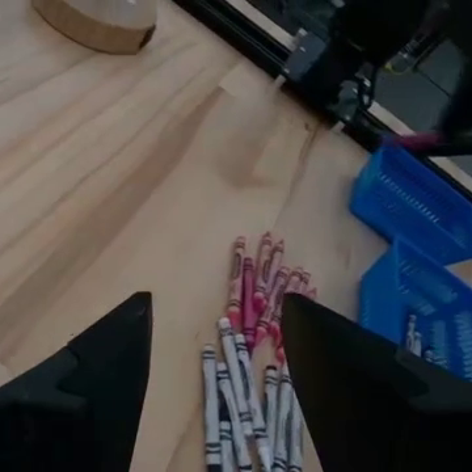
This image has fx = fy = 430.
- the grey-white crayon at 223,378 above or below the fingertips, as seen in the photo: Below.
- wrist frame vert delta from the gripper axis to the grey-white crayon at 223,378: Down 0.138 m.
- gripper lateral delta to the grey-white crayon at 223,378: Right 0.019 m.
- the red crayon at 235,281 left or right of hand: Right.
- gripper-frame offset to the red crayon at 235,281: Right 0.034 m, down 0.097 m and forward 0.223 m.
